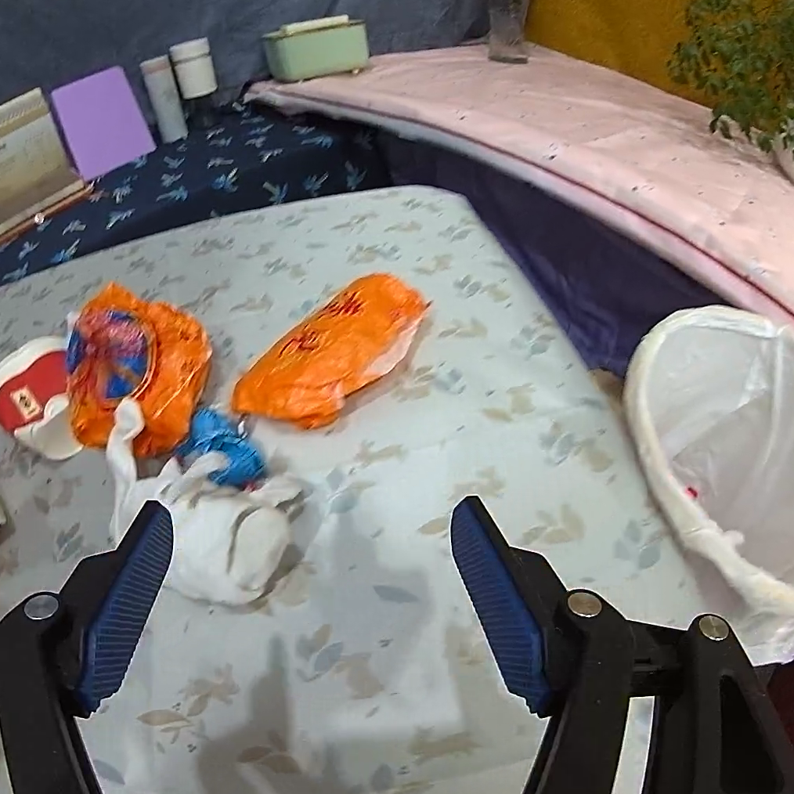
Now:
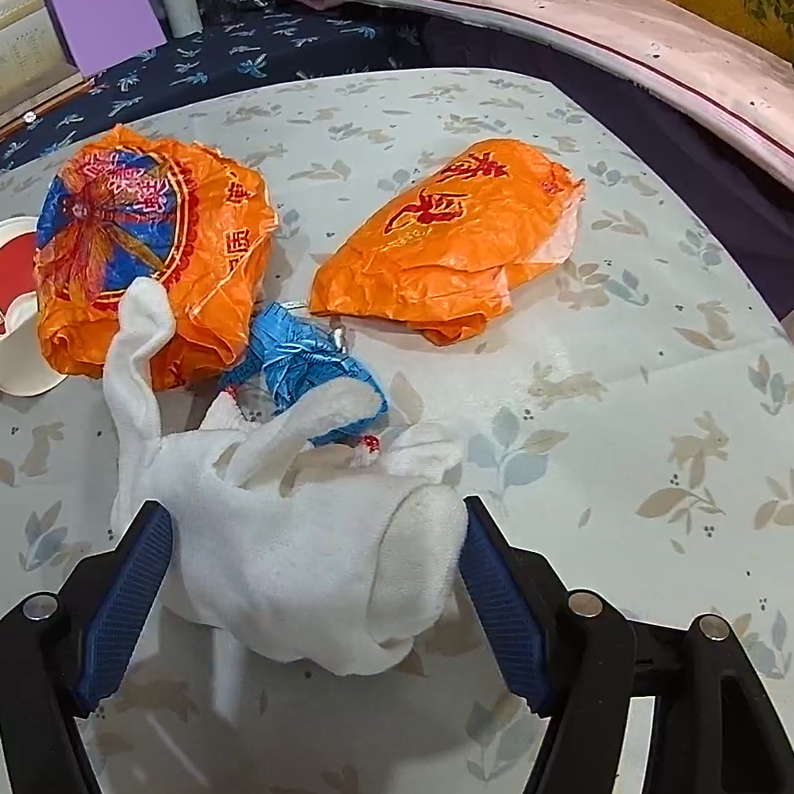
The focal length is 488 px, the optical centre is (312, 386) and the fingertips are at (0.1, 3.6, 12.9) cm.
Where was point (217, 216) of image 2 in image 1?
[172, 351]
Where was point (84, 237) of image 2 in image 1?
[93, 366]
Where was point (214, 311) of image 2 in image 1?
[170, 412]
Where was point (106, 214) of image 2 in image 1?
[106, 351]
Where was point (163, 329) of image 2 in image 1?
[138, 426]
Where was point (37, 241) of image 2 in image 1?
[66, 368]
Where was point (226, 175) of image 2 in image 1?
[178, 324]
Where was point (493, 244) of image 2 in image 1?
[332, 367]
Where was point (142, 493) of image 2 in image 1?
[125, 509]
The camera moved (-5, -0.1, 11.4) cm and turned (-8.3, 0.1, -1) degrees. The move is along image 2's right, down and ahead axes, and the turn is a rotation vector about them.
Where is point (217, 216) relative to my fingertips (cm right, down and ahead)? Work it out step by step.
Match in image 1: (172, 351)
Lens distortion: too large to triangulate
Depth ≈ 17.7 cm
Right of the camera ≈ -3.7 cm
Down from the camera ≈ -6.6 cm
From the fingertips = (right, down, depth) - fingertips = (-3.7, -6.6, 17.7) - (0.1, 3.6, 12.9) = (-3.8, -10.2, 4.8) cm
Between the fingers? no
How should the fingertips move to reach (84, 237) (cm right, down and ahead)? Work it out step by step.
Match in image 1: (93, 366)
Lens distortion: too large to triangulate
Depth ≈ 15.0 cm
Right of the camera ≈ -7.9 cm
Down from the camera ≈ -5.2 cm
From the fingertips = (right, down, depth) - fingertips = (-7.9, -5.2, 15.0) - (0.1, 3.6, 12.9) = (-8.0, -8.8, 2.1) cm
Between the fingers? no
